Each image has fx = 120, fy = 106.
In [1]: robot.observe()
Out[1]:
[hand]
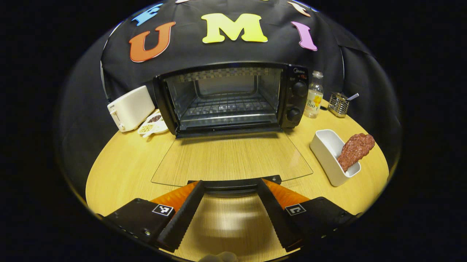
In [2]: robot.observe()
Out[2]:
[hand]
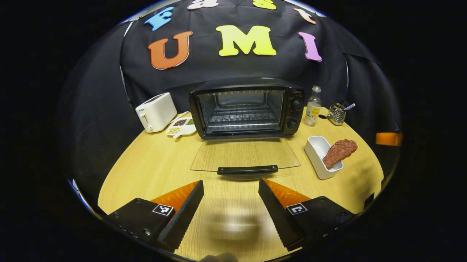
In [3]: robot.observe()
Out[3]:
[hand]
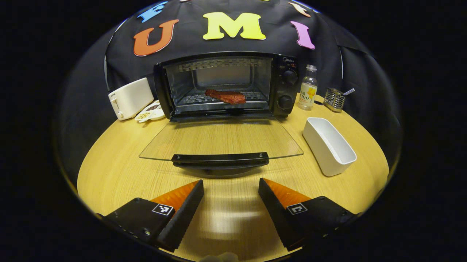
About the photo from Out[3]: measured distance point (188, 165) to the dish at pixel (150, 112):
336 millimetres
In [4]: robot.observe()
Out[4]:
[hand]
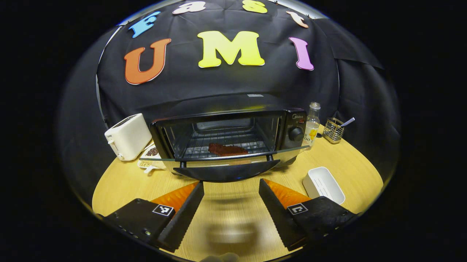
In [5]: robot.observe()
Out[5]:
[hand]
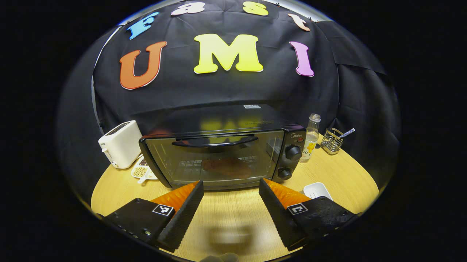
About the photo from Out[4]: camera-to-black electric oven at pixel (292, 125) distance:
205 millimetres
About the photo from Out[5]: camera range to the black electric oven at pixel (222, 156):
204 millimetres
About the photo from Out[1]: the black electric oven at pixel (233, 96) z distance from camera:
406 millimetres
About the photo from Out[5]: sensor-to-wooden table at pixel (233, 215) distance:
198 millimetres
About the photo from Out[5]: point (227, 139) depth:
172 millimetres
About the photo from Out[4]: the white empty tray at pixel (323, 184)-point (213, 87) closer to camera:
The white empty tray at pixel (323, 184)
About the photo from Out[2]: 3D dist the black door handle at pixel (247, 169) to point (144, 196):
290 millimetres
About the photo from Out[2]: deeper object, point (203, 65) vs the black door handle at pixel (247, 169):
Point (203, 65)
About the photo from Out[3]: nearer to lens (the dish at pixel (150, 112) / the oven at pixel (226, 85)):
The dish
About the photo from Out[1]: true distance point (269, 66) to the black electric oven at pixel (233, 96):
243 millimetres
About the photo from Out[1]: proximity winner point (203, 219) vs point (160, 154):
Point (203, 219)
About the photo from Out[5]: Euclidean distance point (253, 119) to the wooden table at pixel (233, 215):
241 millimetres
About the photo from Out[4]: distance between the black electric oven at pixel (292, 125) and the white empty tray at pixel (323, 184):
203 millimetres
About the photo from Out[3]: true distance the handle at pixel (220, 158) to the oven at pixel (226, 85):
381 millimetres
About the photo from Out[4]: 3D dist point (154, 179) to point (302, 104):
810 millimetres
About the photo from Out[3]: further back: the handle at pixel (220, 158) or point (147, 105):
Point (147, 105)
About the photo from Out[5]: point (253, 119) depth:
230 millimetres
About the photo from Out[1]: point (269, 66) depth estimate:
172 millimetres
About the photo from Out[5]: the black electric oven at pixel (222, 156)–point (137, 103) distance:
549 millimetres
